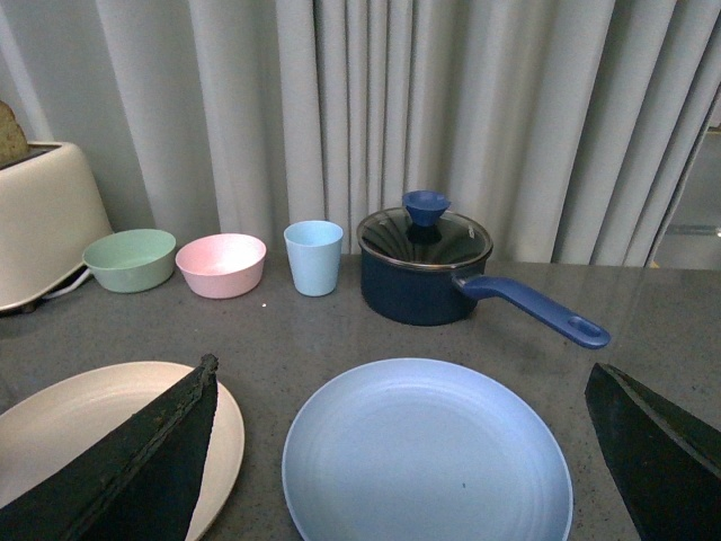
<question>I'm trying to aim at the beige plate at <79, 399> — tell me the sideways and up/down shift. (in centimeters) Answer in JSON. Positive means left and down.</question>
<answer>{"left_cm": 27.2, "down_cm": 23.9}</answer>
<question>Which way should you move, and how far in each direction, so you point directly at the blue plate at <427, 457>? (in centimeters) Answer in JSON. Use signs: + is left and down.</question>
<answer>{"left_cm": -4.8, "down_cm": 25.5}</answer>
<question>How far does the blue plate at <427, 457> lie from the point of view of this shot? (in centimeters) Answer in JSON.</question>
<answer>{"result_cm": 38.2}</answer>
